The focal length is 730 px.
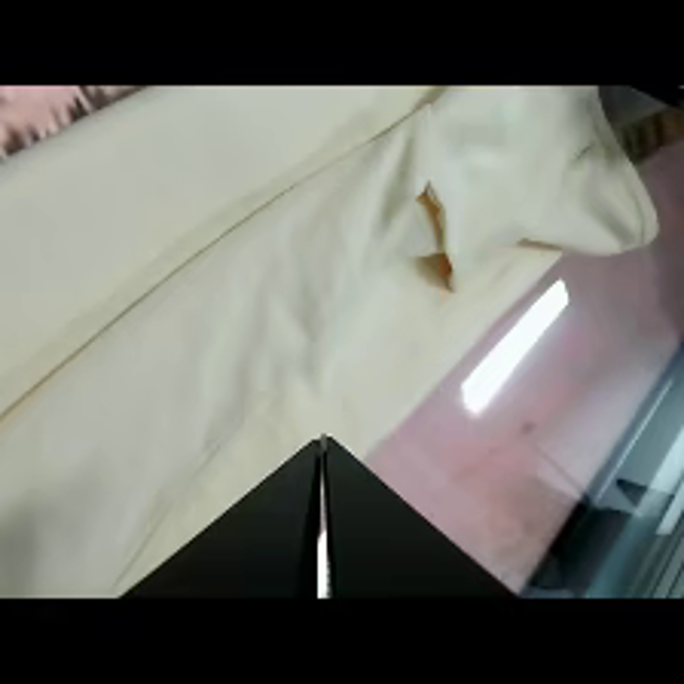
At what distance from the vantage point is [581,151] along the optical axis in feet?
1.440

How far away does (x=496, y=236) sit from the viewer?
1.254 feet

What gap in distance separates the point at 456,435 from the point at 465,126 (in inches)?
6.49

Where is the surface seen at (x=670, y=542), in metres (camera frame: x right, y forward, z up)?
(0.292, 0.610, -0.156)

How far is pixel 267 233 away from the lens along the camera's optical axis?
11.23 inches

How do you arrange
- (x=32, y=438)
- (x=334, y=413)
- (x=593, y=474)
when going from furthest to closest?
(x=593, y=474), (x=334, y=413), (x=32, y=438)

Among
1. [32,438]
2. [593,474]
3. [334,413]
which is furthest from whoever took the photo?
[593,474]

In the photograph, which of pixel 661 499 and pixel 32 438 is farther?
pixel 661 499

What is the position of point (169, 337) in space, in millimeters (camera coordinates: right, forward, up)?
(-53, 262, 6)

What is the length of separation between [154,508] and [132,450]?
0.023 m

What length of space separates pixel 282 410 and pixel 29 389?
0.101 metres

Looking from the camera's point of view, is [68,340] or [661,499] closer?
[68,340]

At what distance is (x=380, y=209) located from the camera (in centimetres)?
31.4

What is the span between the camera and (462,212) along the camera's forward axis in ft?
1.143

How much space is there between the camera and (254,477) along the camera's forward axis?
0.292 meters

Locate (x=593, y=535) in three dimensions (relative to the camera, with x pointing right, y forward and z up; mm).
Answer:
(204, 543, -135)

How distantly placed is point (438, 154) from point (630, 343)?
0.963ft

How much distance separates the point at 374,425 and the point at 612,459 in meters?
0.292

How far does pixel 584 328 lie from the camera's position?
0.496 meters

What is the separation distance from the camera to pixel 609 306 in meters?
0.519

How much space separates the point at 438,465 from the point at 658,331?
28.4cm

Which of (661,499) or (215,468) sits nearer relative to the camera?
(215,468)

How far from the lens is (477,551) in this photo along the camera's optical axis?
435 mm
